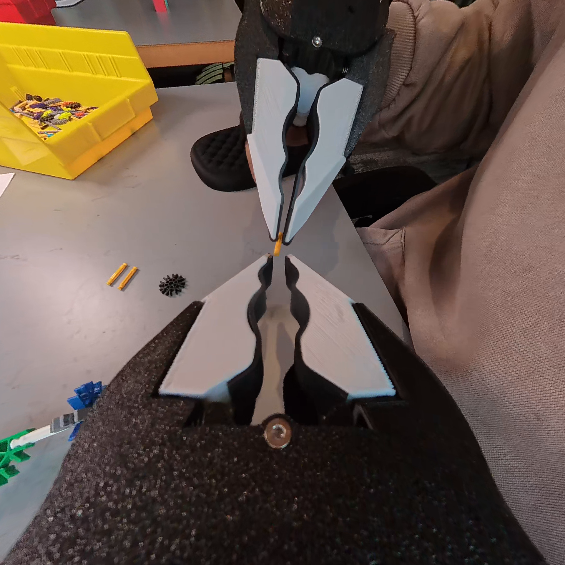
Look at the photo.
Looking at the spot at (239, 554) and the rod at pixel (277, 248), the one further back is the rod at pixel (277, 248).
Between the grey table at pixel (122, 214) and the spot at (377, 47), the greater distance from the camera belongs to the grey table at pixel (122, 214).
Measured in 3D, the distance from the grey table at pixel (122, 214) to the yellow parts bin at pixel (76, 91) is 0.332 m.
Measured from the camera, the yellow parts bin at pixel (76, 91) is 0.411 m away.
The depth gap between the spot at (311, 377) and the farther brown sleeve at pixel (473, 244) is 0.082 m.
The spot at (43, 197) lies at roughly 0.294 m from the camera.
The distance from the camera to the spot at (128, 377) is 0.068 m.
